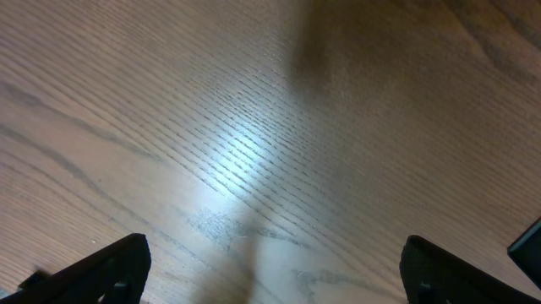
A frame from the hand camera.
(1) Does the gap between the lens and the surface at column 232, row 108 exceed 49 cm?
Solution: No
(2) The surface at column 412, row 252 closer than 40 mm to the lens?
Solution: No
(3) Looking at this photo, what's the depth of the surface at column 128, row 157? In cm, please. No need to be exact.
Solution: 23 cm
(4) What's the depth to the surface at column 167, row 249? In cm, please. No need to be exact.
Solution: 26 cm
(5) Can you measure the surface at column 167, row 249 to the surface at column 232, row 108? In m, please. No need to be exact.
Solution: 0.15 m
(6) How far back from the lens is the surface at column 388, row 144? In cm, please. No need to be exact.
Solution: 19 cm
